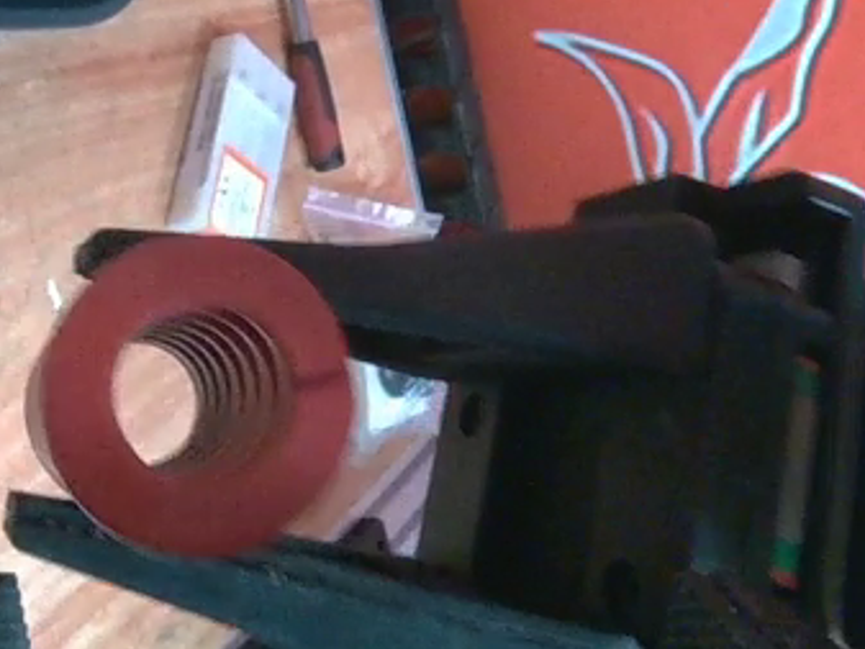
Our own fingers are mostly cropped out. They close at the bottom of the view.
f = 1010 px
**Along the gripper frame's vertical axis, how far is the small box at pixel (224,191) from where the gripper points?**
The gripper's vertical error to the small box at pixel (224,191), expressed in its own frame, is 8.9 centimeters down.

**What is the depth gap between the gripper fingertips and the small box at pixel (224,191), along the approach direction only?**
Along the gripper's pointing direction, the small box at pixel (224,191) lies ahead of the fingertips by 34.1 centimeters.

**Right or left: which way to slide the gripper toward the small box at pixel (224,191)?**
Compared with the jaws, the small box at pixel (224,191) is off to the left.

